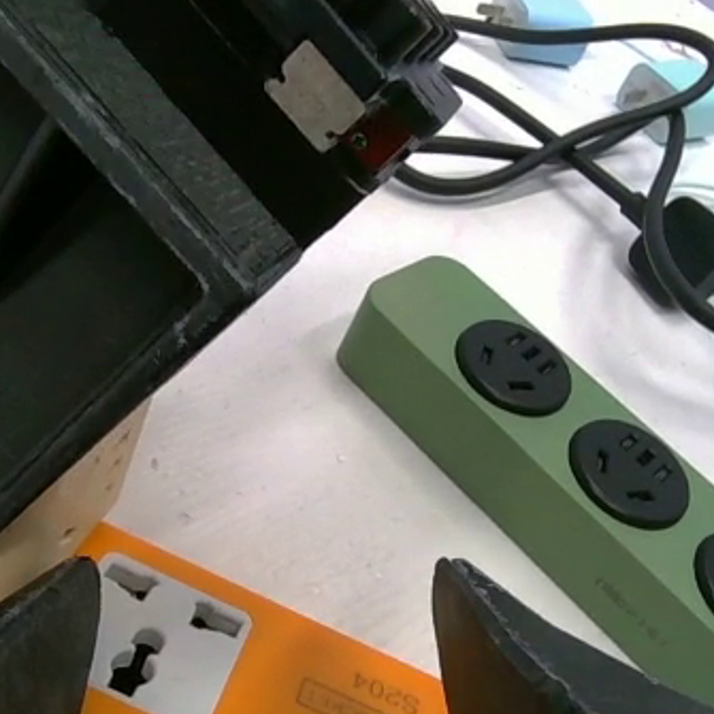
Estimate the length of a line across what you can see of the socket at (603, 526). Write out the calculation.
Real size ≈ 4.8 cm
Endpoints: (555, 581), (670, 452)
Size in pixels = √((670 - 555)² + (581 - 452)²) = 173 px
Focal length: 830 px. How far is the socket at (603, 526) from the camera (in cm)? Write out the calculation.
Depth = focal length · real size / size in pixels = 830 · 4.8 / 173 = 23.0 cm
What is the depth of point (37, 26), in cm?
7.3
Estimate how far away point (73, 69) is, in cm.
7.4
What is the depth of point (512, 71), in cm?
40.1
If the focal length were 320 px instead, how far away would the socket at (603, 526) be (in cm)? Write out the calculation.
Depth = focal length · real size / size in pixels = 320 · 4.8 / 173 = 8.9 cm
